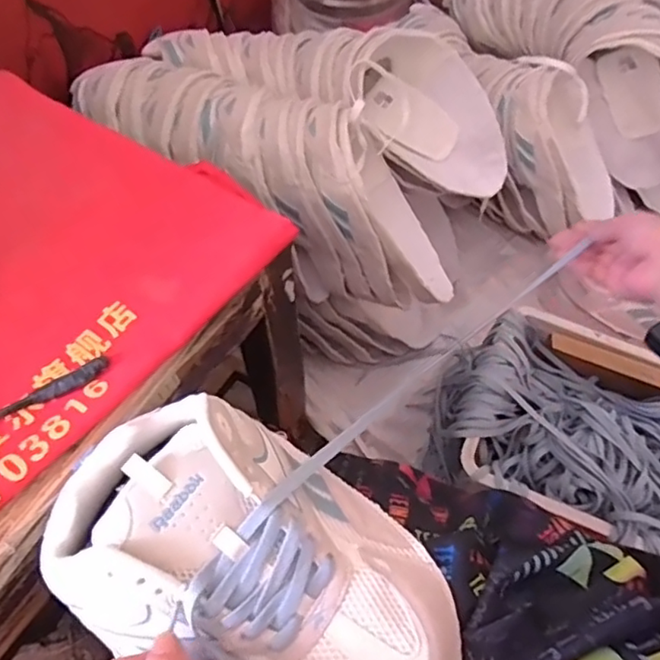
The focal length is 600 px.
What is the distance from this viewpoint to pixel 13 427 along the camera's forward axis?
35.4cm

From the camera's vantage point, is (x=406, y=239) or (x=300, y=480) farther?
(x=406, y=239)

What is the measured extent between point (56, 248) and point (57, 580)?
219 millimetres

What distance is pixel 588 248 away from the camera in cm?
58.7

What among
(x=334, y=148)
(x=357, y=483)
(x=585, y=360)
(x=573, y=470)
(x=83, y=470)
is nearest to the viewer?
(x=83, y=470)

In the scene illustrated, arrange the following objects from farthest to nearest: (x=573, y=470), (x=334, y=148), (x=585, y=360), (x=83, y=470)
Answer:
(x=585, y=360) > (x=573, y=470) > (x=334, y=148) > (x=83, y=470)

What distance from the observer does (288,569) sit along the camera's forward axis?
308 mm

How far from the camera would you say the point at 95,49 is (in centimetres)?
69.0

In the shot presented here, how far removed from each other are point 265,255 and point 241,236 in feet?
0.071

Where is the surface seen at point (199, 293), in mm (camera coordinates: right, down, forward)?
(-87, -24, 397)

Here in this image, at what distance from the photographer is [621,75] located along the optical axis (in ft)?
2.763

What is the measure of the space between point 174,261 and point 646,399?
592mm

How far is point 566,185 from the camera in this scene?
0.765 metres

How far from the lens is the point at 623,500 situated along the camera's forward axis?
630 millimetres

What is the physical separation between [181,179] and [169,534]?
0.252 meters

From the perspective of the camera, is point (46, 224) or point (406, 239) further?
point (406, 239)

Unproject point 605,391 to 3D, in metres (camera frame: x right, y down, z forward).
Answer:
(0.345, 0.078, 0.747)

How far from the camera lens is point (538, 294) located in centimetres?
93.9

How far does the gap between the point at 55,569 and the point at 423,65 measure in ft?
2.211

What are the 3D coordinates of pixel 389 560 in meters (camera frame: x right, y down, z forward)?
(0.033, 0.128, 0.332)

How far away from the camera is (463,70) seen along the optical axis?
723 mm

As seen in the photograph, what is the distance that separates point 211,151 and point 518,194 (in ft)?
1.467

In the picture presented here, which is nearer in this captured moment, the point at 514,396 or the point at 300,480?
the point at 300,480
